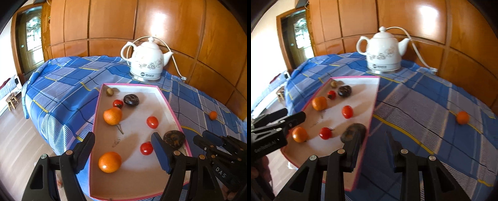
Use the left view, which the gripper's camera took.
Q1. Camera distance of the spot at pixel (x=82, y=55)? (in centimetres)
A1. 70.2 cm

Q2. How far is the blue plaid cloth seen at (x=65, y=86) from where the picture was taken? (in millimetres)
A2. 331 mm

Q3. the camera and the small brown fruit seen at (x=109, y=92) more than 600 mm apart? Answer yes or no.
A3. no

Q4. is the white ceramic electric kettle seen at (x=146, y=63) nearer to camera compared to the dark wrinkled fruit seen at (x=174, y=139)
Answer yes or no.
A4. no

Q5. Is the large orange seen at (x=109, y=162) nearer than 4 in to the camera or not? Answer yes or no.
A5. no

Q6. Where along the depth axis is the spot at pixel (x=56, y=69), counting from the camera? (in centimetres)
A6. 48.0 cm

